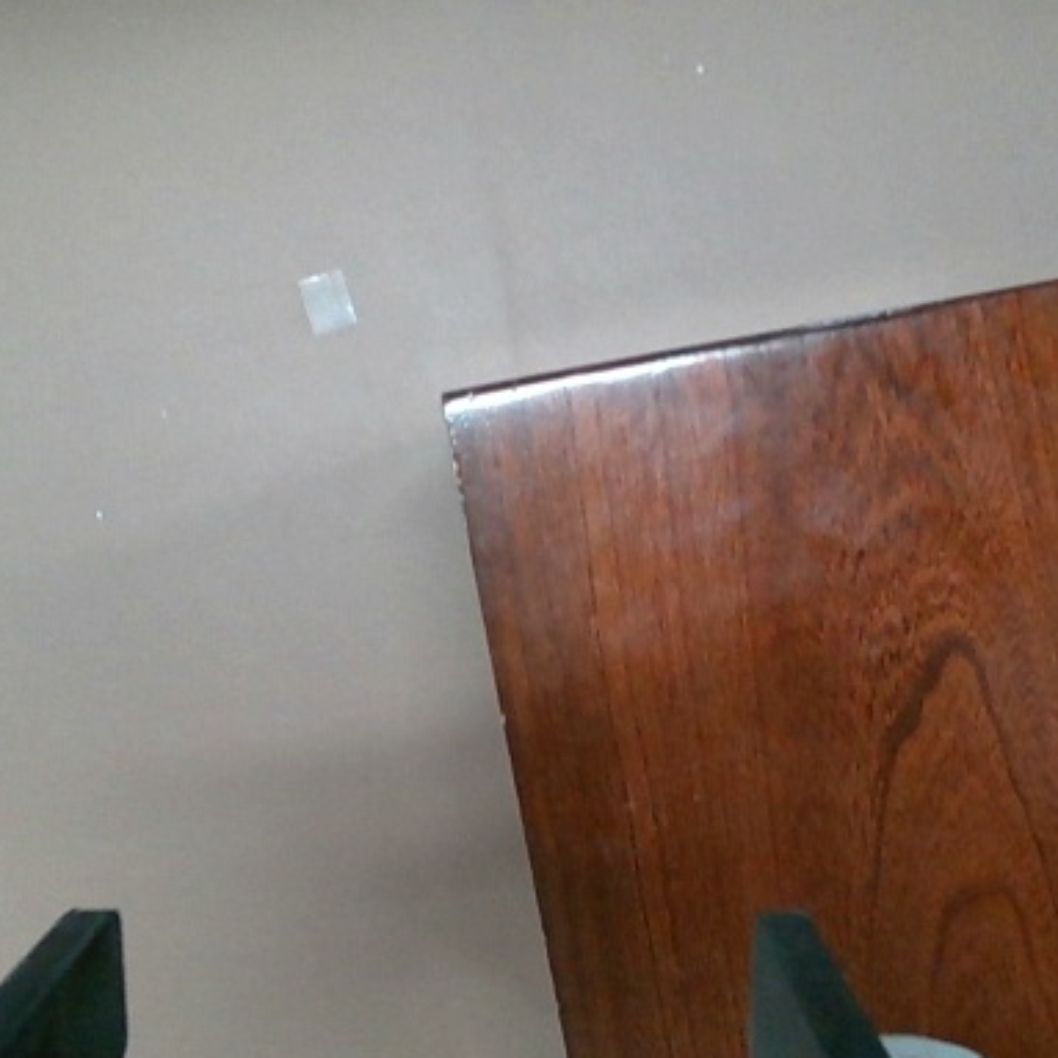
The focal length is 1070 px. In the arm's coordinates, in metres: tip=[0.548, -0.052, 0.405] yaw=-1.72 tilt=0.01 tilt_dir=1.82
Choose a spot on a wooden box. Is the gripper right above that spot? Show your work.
Wooden box: pixel (879, 705)
Where the gripper would land: (490, 596)
Error right in the image ≈ 0.138 m
Error up in the image ≈ -0.013 m
Image right, in the arm's axes = (cos(yaw), sin(yaw)) = (cos(-1.72), sin(-1.72)) = (-0.149, -0.989)
Image up, in the arm's axes = (-sin(yaw), cos(yaw)) = (0.989, -0.149)
Move = error right * image right + error up * image up = 0.138 * (-0.149, -0.989) + (-0.013) * (0.989, -0.149) = (-0.033, -0.135) m
Target = tip + move = (0.548, -0.052) + (-0.033, -0.135) = (0.515, -0.187) m
Length of the move = sqrt((-0.033)^2 + (-0.135)^2) = 0.139 m
Lined up (within 0.02 m)? 0.139 >= 0.02, so no
